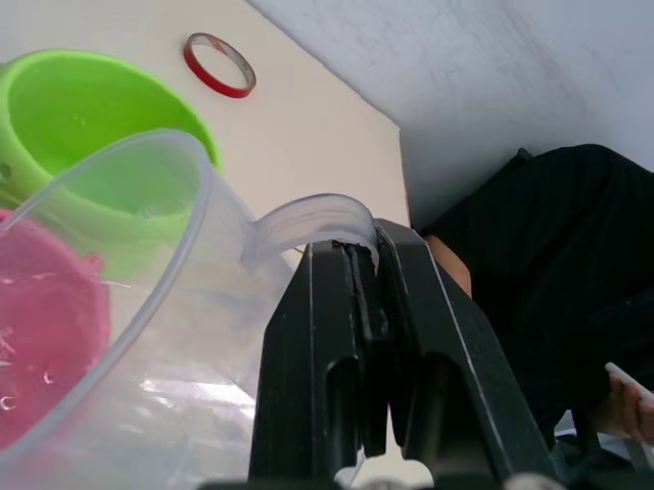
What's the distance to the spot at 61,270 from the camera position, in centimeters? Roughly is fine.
16 cm.
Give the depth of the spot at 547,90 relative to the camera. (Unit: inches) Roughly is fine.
28 in.
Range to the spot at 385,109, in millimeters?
748 mm.
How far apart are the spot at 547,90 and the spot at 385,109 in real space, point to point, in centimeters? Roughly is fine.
29 cm.
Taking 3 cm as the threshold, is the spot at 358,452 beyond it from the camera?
Yes.
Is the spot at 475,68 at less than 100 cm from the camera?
Yes.
